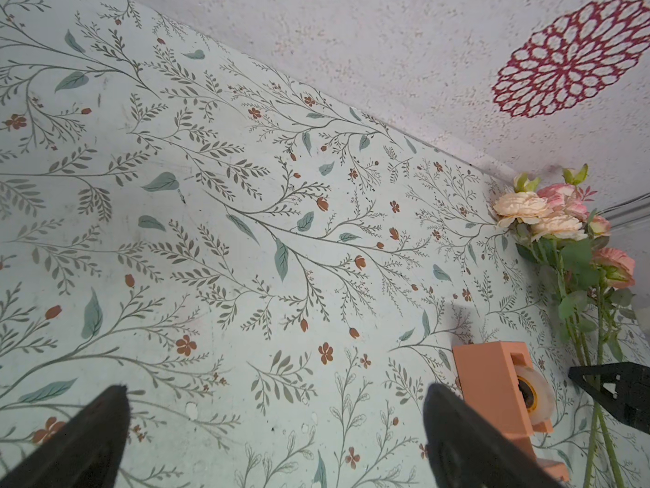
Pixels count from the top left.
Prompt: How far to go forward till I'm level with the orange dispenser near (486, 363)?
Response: approximately 162 mm

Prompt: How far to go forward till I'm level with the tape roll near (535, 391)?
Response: approximately 136 mm

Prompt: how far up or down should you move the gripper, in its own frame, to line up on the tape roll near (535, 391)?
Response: down by 180 mm

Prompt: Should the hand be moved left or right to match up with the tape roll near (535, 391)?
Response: right

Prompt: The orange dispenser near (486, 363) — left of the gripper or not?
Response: no

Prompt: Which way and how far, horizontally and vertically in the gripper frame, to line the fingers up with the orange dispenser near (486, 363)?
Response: right by 209 mm; down by 175 mm

